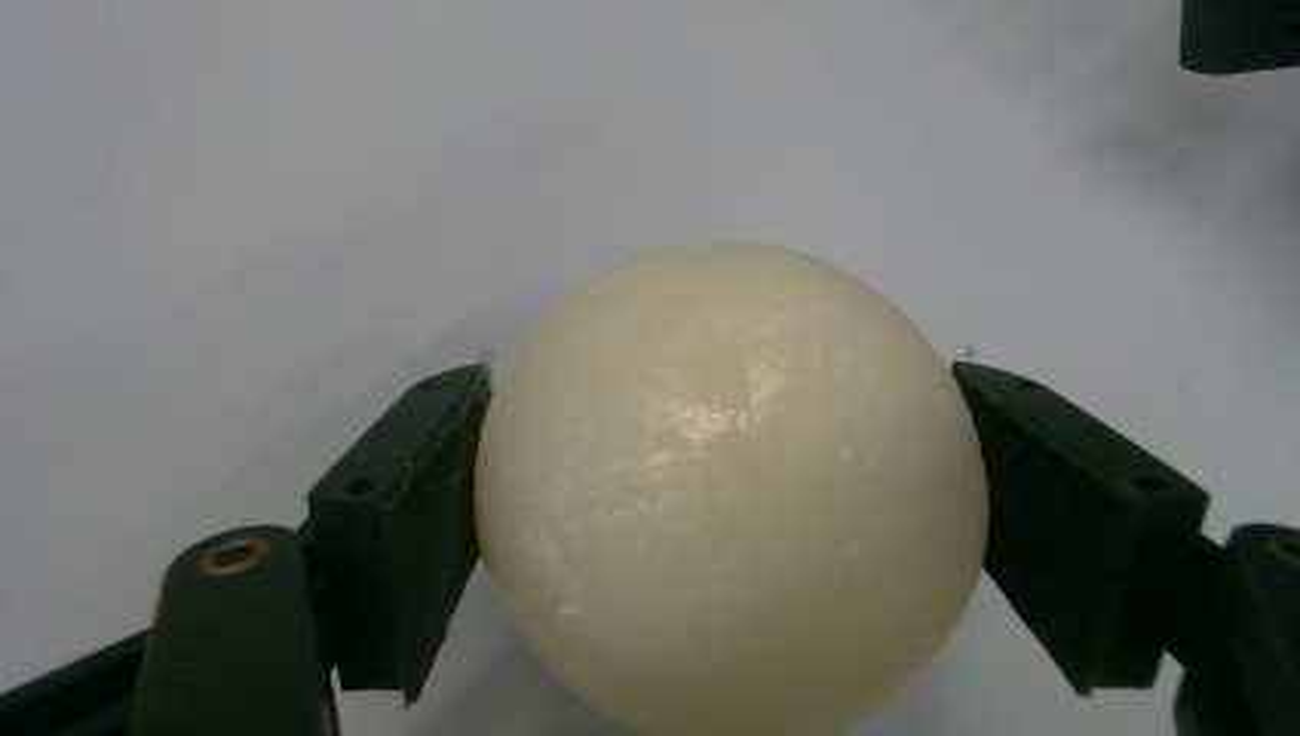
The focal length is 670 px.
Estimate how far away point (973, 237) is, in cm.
16.2
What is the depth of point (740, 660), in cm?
7.0
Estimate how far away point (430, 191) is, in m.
0.16
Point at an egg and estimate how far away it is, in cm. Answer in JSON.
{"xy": [734, 495], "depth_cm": 7.2}
